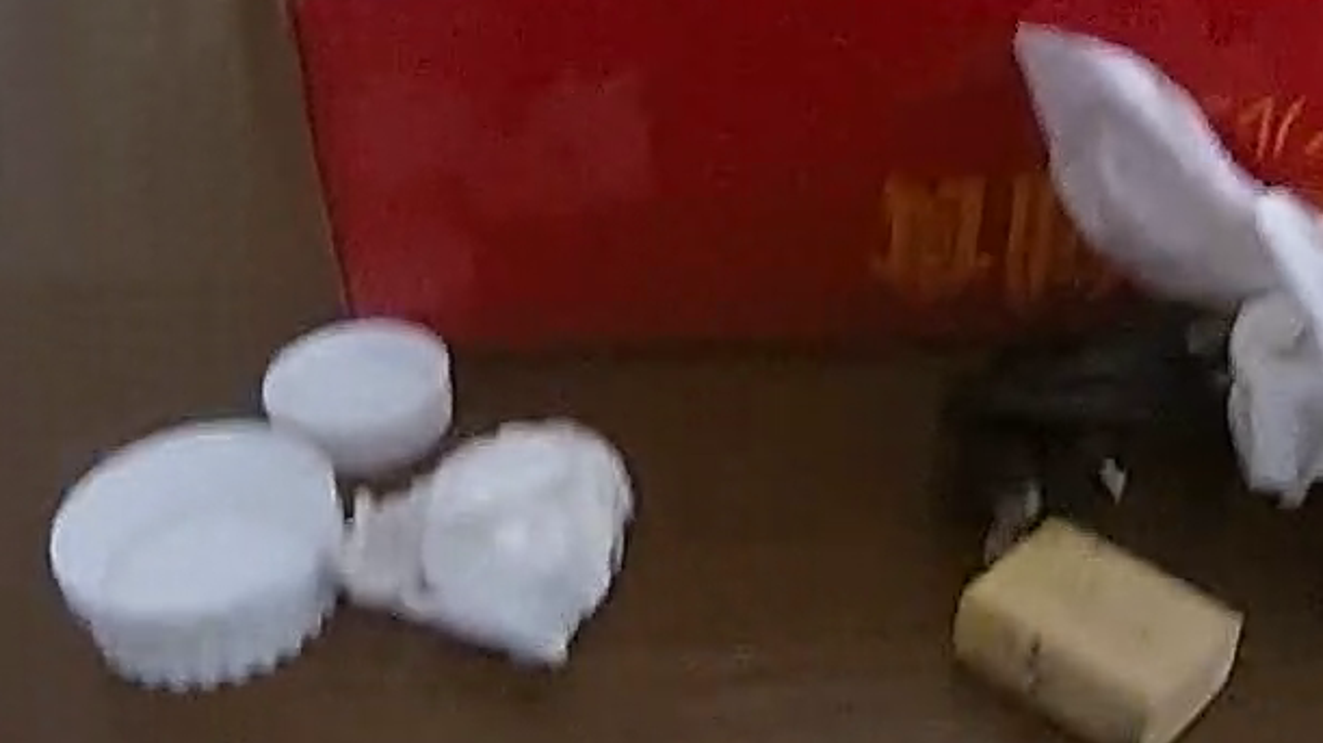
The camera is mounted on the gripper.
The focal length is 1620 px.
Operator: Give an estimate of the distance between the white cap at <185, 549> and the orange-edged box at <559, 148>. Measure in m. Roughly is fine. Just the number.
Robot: 0.08
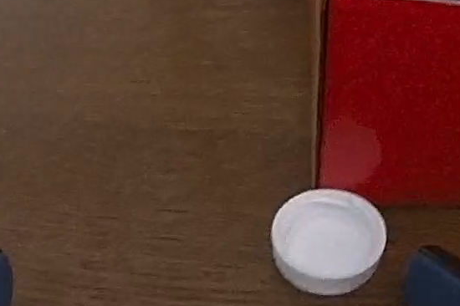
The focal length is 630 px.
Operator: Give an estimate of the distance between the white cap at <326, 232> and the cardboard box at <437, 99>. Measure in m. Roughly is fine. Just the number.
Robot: 0.05
